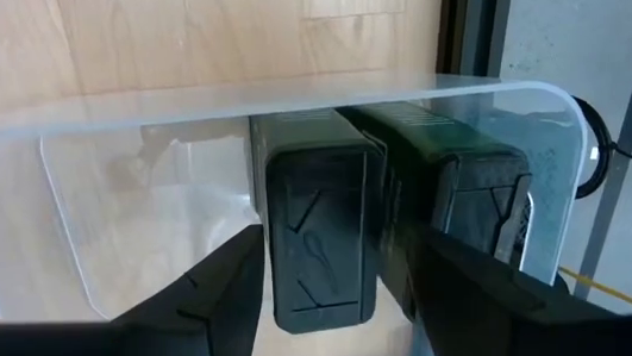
The depth of the point at (166, 95) is 16.0 cm.
In camera coordinates, the point at (77, 218) has a depth of 17.5 cm.
Depth comparison of the point at (414, 107) and the point at (477, 214): the farther is the point at (414, 107).
